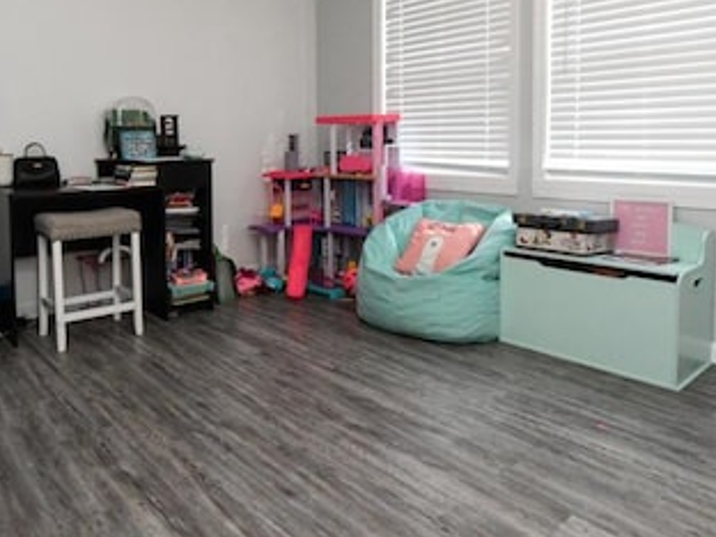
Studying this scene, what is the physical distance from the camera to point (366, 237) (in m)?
3.75

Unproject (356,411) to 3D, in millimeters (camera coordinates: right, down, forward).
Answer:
(-22, 503, 2349)

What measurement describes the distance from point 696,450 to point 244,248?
2.80 m

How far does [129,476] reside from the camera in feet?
6.16

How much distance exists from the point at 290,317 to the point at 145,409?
127 centimetres

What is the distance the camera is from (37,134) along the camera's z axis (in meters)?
3.11

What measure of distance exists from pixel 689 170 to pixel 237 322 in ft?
7.49

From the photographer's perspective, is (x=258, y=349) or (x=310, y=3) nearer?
(x=258, y=349)

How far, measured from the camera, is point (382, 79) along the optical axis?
3933 millimetres

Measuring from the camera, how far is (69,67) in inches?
124

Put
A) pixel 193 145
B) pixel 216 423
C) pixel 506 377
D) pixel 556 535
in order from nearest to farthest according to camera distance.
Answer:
pixel 556 535
pixel 216 423
pixel 506 377
pixel 193 145

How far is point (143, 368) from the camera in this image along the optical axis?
8.78ft

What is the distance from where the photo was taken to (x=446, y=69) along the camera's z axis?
360cm

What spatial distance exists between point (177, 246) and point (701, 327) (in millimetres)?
2566

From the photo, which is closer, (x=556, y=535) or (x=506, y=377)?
(x=556, y=535)

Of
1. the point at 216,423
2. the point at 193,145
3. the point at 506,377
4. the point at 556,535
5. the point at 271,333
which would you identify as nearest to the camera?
the point at 556,535

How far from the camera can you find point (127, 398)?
7.82 ft

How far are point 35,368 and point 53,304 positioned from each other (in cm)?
45

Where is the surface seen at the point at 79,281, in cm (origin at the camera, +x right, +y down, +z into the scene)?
(-160, 6, 341)

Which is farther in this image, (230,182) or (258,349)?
(230,182)

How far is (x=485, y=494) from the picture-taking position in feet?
6.16

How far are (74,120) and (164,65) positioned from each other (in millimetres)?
655

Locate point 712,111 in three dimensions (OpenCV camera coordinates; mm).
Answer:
(1482, -685, 2725)
